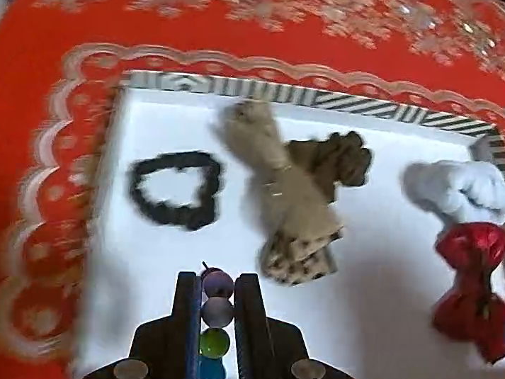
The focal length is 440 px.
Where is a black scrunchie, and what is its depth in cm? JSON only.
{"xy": [197, 215], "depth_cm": 29.4}
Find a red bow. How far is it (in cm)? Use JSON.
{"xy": [469, 314], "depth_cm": 26.8}
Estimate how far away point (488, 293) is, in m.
0.271
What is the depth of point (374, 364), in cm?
25.5
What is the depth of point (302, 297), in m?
0.276
